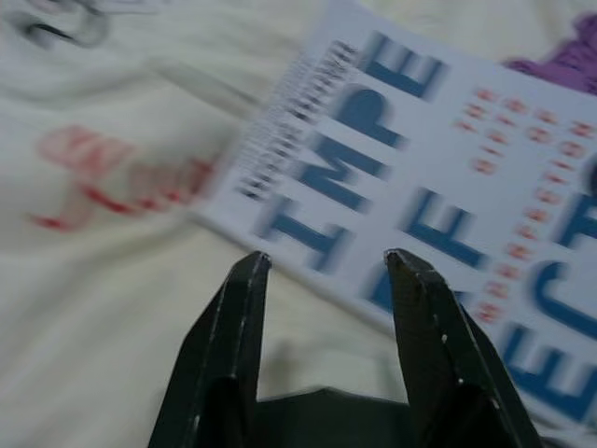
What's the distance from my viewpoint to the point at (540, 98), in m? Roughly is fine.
0.19
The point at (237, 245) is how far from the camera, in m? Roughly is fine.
0.16
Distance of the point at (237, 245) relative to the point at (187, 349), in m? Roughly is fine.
0.09
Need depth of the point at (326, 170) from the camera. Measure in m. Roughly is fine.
0.18
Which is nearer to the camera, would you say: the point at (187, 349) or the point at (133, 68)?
point at (187, 349)
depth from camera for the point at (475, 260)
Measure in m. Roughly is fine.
0.16
